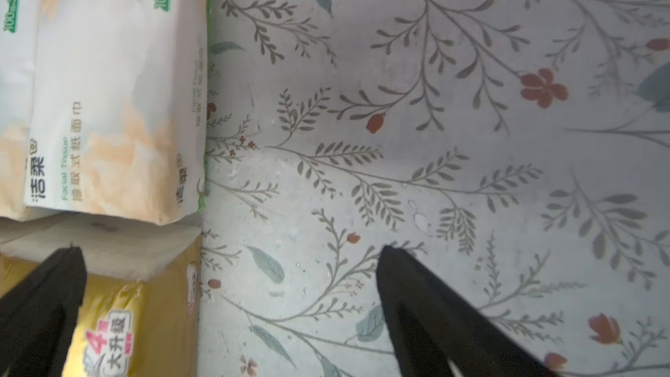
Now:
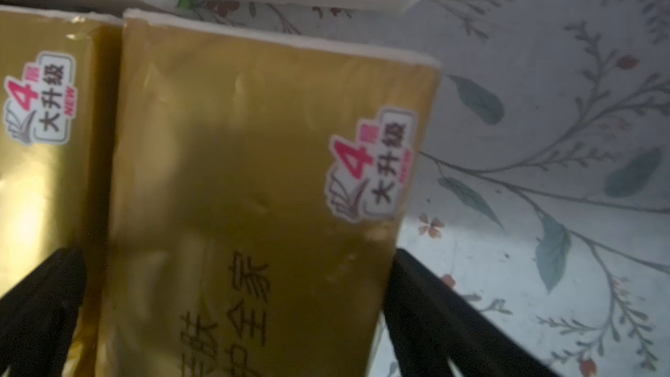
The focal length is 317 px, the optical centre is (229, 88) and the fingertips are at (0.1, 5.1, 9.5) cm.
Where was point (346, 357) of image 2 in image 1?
out of view
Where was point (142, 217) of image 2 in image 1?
out of view
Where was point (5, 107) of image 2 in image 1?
out of view
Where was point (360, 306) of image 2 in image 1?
out of view
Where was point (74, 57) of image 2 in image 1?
out of view
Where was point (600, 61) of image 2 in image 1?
[337, 237]
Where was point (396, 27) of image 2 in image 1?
[210, 211]
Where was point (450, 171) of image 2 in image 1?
[256, 320]
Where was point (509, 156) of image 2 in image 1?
[292, 308]
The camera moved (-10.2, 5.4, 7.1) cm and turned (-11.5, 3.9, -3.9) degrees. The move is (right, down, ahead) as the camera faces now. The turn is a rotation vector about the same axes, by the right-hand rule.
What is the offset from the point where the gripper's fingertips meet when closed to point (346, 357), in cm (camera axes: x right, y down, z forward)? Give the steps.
Match in image 1: out of view, so can't triangulate
Depth ≈ 7.8 cm
Right of the camera ≈ 2.9 cm
Down from the camera ≈ 6.2 cm
From the fingertips = (right, down, depth) - fingertips = (2.9, 6.2, 7.8) - (0.1, 5.1, 9.5) = (2.8, 1.1, -1.7) cm
Would the fingertips close on that exact spot? maybe
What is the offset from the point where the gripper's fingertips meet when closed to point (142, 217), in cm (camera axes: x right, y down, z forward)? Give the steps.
Match in image 1: out of view, so can't triangulate
Depth ≈ 8.5 cm
Right of the camera ≈ -2.3 cm
Down from the camera ≈ 3.2 cm
From the fingertips = (right, down, depth) - fingertips = (-2.3, 3.2, 8.5) - (0.1, 5.1, 9.5) = (-2.4, -1.9, -1.0) cm
Would the fingertips close on that exact spot? no
